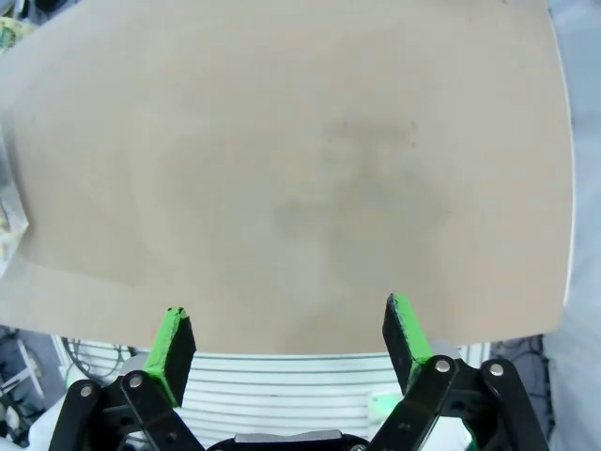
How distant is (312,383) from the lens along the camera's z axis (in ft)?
1.992

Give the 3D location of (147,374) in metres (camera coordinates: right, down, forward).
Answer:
(-0.047, 0.044, 0.091)

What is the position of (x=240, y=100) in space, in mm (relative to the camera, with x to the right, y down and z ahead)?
(-74, -161, 394)

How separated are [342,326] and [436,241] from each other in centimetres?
16.6

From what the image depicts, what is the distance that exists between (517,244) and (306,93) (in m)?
0.330

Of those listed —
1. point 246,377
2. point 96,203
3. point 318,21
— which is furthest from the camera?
point 246,377

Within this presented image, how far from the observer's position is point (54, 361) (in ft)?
5.183

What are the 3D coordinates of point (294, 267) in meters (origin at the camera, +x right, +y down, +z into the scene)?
(-0.009, 0.045, 0.433)

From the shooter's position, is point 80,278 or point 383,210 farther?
point 80,278

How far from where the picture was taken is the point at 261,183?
0.414 m

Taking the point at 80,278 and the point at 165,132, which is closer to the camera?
the point at 165,132

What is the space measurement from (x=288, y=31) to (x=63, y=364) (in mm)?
938

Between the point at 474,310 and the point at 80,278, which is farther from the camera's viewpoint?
the point at 80,278

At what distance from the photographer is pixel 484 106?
0.352 m

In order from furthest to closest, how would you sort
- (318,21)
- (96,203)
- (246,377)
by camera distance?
(246,377), (96,203), (318,21)

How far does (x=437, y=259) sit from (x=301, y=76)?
10.96 inches

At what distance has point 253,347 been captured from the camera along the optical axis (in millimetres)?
471

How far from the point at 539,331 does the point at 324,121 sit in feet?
1.408

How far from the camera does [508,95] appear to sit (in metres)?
0.343

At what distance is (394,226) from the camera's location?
403 millimetres

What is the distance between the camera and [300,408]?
2.056ft

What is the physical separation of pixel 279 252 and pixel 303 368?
285 mm

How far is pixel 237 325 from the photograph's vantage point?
0.466 m
